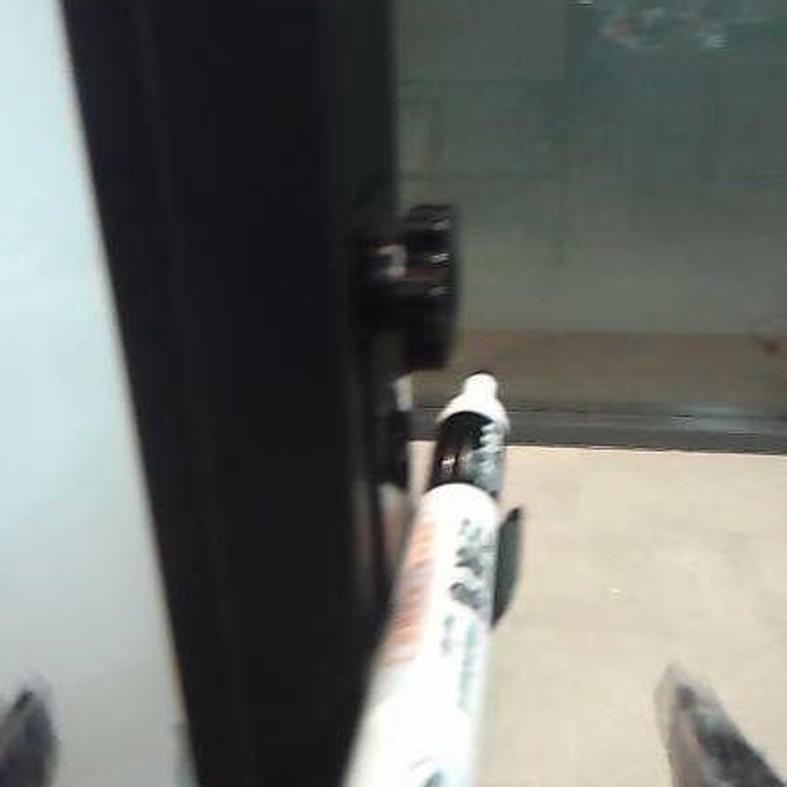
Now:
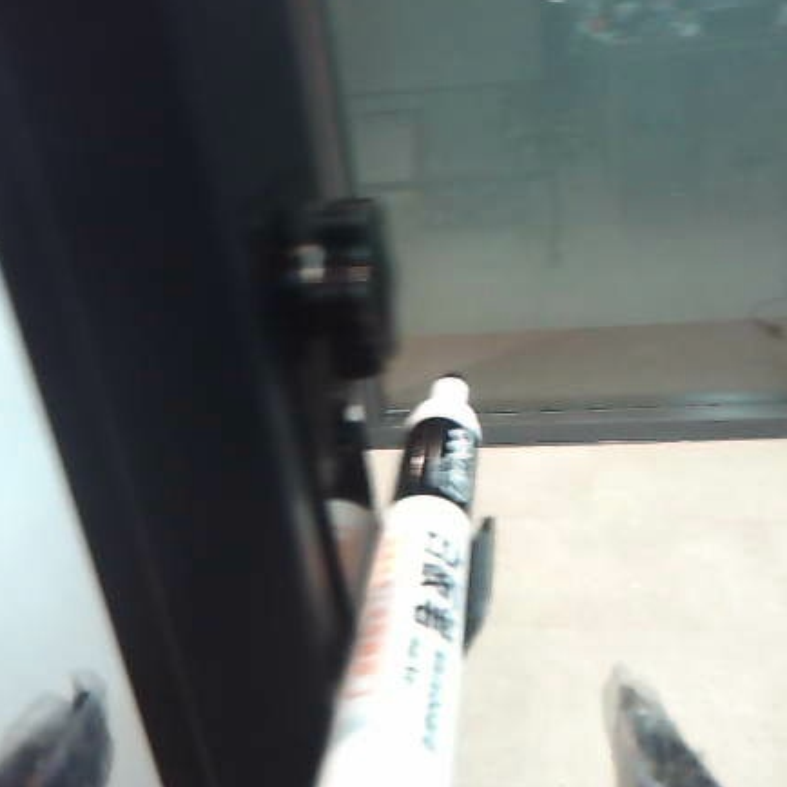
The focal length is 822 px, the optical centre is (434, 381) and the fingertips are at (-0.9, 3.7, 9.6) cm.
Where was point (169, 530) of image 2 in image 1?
[237, 500]
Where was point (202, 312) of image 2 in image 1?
[296, 302]
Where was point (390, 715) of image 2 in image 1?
[429, 680]
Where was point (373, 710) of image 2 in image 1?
[413, 675]
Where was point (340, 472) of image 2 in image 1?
[391, 457]
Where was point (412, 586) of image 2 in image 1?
[448, 566]
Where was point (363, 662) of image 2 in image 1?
[402, 633]
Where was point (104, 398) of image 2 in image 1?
[194, 372]
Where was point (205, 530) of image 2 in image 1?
[272, 502]
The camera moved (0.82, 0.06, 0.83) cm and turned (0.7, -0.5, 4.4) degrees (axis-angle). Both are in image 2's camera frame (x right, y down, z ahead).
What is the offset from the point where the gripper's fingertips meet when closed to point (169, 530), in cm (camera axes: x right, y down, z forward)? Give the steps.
Same point in image 1: (237, 500)
Lens distortion: small
With the camera's turn undone = (237, 500) rotated by (-0.7, 0.5, -4.4) degrees = (254, 525)
Parallax in x = 254 - 169 = 85 px
Pixels from centre = 254 - 434 = -180 px
Depth = (focal length * move right - pixels from centre * move ahead) / parallax = (822 * 0.82 - (-180) * 0.83) / 85 = (674.04 - (-149.4)) / 85 = 823.44 / 85 = 9.7 cm
Right of the camera = (x - centre x) * depth / focal length = (169 - 434) * 9.7 / 822 = -3.1 cm
Down from the camera = (y - centre y) * depth / focal length = (530 - 381) * 9.7 / 822 = 1.8 cm
From the fingertips = (right, down, depth) - fingertips = (-3.1, 1.8, 9.7) - (-0.9, 3.7, 9.6) = (-2.2, -1.9, 0.1) cm
Would closing now pinch that exact spot? maybe
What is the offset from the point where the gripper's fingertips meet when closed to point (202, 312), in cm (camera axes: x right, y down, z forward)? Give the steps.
Same point in image 1: (296, 302)
Lens distortion: small
With the camera's turn undone = (296, 302) rotated by (-0.7, 0.5, -4.4) degrees = (298, 323)
Parallax in x = 298 - 202 = 96 px
Pixels from centre = 298 - 434 = -136 px
Depth = (focal length * move right - pixels from centre * move ahead) / parallax = (822 * 0.82 - (-136) * 0.83) / 96 = (674.04 - (-112.88)) / 96 = 786.92 / 96 = 8.2 cm
Right of the camera = (x - centre x) * depth / focal length = (202 - 434) * 8.2 / 822 = -2.3 cm
Down from the camera = (y - centre y) * depth / focal length = (312 - 381) * 8.2 / 822 = -0.7 cm
From the fingertips = (right, down, depth) - fingertips = (-2.3, -0.7, 8.2) - (-0.9, 3.7, 9.6) = (-1.4, -4.4, -1.4) cm
Would closing now pinch that exact spot? no
